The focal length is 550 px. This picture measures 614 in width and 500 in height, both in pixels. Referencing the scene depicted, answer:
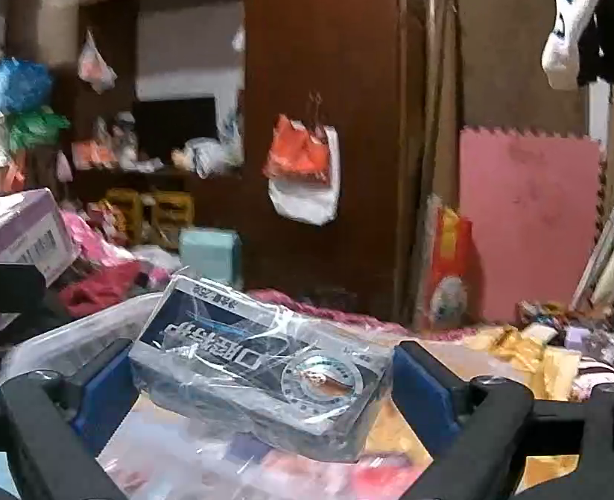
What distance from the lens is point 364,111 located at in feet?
7.966

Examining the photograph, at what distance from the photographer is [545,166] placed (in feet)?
8.382

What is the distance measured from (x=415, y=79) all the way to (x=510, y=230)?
2.885 feet

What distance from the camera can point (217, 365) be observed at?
12.3cm

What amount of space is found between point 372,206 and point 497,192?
679 mm

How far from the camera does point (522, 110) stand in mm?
2626

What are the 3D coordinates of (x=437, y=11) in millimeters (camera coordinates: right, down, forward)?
(673, -1190, 2584)

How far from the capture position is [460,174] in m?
2.704

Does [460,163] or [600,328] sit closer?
[600,328]

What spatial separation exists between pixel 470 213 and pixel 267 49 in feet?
4.206

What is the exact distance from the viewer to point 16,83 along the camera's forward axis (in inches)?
112.89

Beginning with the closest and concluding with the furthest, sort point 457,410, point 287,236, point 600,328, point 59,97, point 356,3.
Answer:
1. point 457,410
2. point 600,328
3. point 356,3
4. point 287,236
5. point 59,97

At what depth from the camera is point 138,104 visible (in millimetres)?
3240

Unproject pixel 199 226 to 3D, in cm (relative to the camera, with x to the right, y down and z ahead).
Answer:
(-56.0, -12.1, 286.9)

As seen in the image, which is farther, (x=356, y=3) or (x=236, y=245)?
(x=236, y=245)

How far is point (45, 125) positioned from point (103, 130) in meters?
0.378

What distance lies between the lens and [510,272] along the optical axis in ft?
8.792
